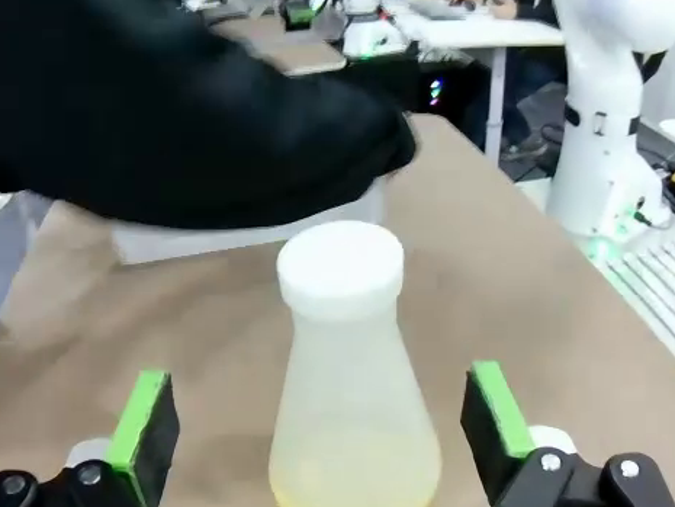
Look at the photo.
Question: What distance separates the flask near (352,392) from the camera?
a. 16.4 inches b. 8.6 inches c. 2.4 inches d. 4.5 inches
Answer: b

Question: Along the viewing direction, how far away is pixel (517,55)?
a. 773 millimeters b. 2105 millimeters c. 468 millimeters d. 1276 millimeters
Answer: b

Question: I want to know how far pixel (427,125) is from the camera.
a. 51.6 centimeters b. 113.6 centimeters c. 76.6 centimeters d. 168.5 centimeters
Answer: c

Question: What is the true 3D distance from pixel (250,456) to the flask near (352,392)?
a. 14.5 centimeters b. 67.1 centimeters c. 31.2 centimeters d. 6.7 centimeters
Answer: a

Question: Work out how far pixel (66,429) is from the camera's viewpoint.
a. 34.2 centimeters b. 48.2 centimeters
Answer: a

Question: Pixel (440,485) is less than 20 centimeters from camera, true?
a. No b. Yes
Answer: a

